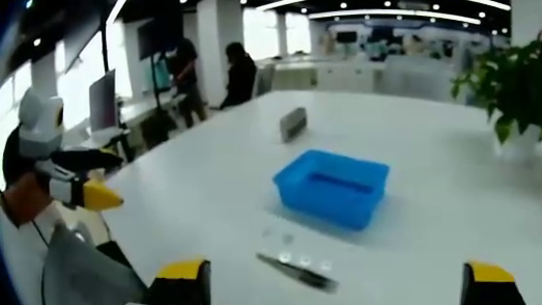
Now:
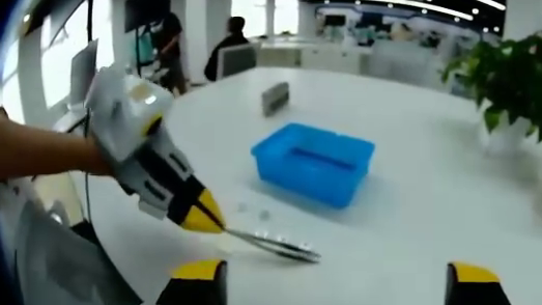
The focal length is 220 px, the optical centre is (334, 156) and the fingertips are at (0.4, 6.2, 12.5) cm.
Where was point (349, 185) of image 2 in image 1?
[367, 207]
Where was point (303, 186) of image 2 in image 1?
[323, 211]
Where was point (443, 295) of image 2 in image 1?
[459, 296]
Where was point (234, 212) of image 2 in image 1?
[259, 236]
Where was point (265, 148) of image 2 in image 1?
[286, 176]
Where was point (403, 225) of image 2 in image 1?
[419, 243]
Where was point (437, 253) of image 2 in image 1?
[452, 267]
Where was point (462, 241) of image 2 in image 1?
[477, 253]
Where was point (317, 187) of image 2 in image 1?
[337, 211]
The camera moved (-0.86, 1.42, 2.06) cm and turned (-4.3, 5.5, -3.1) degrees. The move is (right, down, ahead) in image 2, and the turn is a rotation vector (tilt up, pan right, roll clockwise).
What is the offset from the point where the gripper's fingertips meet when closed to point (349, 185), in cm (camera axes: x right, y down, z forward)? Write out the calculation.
Same point in image 1: (367, 207)
Lens distortion: small
With the camera's turn undone = (367, 207) rotated by (4.3, -5.5, 3.1) degrees = (343, 191)
Parallax in x = 343 − 349 = -6 px, too small to triangulate
Depth by eye ≈ 27.6 cm
Right of the camera = (x − centre x) × depth ÷ focal length = (349 − 334) × 27.6 ÷ 220 = 1.9 cm
Down from the camera = (y − centre y) × depth ÷ focal length = (185 − 156) × 27.6 ÷ 220 = 3.6 cm
From the fingertips = (right, down, depth) − fingertips = (1.9, 3.6, 27.6) − (0.4, 6.2, 12.5) = (1.5, -2.6, 15.1) cm
Would closing now pinch that exact spot? no
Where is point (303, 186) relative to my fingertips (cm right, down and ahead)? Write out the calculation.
Same point in image 1: (323, 211)
Lens distortion: small
With the camera's turn undone = (323, 211) rotated by (4.3, -5.5, 3.1) degrees = (299, 193)
Parallax in y = 193 − 186 = 7 px, too small to triangulate
Depth by eye ≈ 31.3 cm
Right of the camera = (x − centre x) × depth ÷ focal length = (303 − 334) × 31.3 ÷ 220 = -4.4 cm
Down from the camera = (y − centre y) × depth ÷ focal length = (186 − 156) × 31.3 ÷ 220 = 4.3 cm
From the fingertips = (right, down, depth) − fingertips = (-4.4, 4.3, 31.3) − (0.4, 6.2, 12.5) = (-4.8, -1.9, 18.8) cm
Would closing now pinch that exact spot? no
